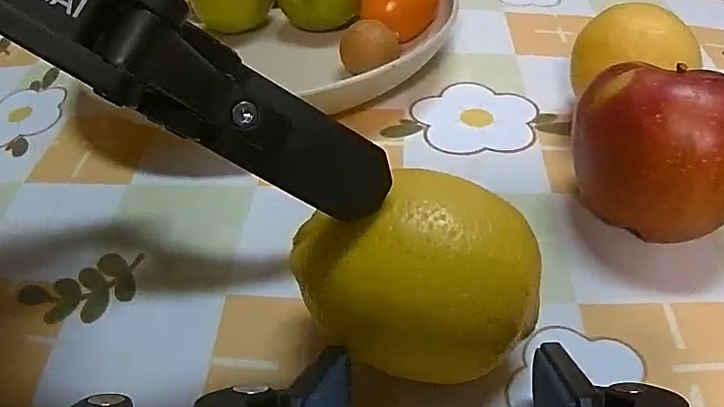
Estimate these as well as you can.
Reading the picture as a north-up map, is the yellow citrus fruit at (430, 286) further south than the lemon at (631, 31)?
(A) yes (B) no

(A)

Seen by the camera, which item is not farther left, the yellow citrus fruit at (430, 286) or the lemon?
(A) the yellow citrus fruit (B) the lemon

(B)

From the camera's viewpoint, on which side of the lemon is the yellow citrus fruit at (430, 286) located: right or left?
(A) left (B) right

(A)

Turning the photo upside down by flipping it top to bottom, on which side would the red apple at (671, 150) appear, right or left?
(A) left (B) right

(B)

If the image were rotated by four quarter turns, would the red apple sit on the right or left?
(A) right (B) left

(A)

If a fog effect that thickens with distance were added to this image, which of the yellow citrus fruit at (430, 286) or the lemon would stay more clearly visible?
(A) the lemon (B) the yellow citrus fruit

(B)

